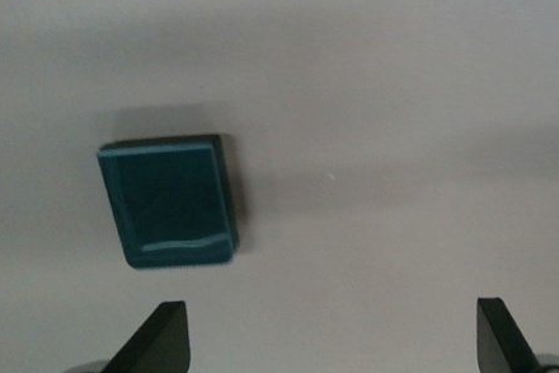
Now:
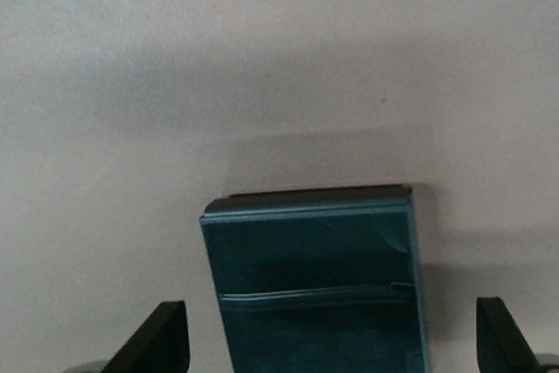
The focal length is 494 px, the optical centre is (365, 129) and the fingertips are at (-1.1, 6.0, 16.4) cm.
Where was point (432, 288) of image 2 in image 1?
[236, 191]
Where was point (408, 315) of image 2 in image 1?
[216, 205]
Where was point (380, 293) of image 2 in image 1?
[201, 193]
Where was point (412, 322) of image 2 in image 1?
[218, 210]
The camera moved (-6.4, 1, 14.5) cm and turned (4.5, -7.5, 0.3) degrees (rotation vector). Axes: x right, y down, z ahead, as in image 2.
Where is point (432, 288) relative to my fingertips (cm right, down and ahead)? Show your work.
Match in image 1: (236, 191)
Lens distortion: small
Corrected for the turn = (236, 191) rotated by (-4.5, 7.5, -0.3) degrees = (302, 229)
Shift in x = 302 - 432 = -130 px
Pixels from centre = 302 - 365 = -63 px
Depth = (focal length × move right - pixels from centre × move ahead) / shift = (494 × (-6.4) - (-63) × 14.5) / (-130) = (-3161.6 - (-913.5)) / (-130) = -2248.1 / (-130) = 17.3 cm
Right of the camera = (x - centre x) × depth / focal length = (432 - 365) × 17.3 / 494 = 2.3 cm
Down from the camera = (y - centre y) × depth / focal length = (288 - 129) × 17.3 / 494 = 5.6 cm
From the fingertips = (right, down, depth) - fingertips = (2.3, 5.6, 17.3) - (-1.1, 6.0, 16.4) = (3.4, -0.4, 0.9) cm
Between the fingers? maybe
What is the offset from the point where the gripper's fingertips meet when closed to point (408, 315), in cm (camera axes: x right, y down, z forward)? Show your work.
Match in image 1: (216, 205)
Lens distortion: small
Corrected for the turn = (216, 205) rotated by (-4.5, 7.5, -0.3) degrees = (283, 243)
Shift in x = 283 - 408 = -125 px
Pixels from centre = 283 - 365 = -82 px
Depth = (focal length × move right - pixels from centre × move ahead) / shift = (494 × (-6.4) - (-82) × 14.5) / (-125) = (-3161.6 - (-1189)) / (-125) = -1972.6 / (-125) = 15.8 cm
Right of the camera = (x - centre x) × depth / focal length = (408 - 365) × 15.8 / 494 = 1.4 cm
Down from the camera = (y - centre y) × depth / focal length = (315 - 129) × 15.8 / 494 = 5.9 cm
From the fingertips = (right, down, depth) - fingertips = (1.4, 5.9, 15.8) - (-1.1, 6.0, 16.4) = (2.5, -0.1, -0.6) cm
Between the fingers? maybe
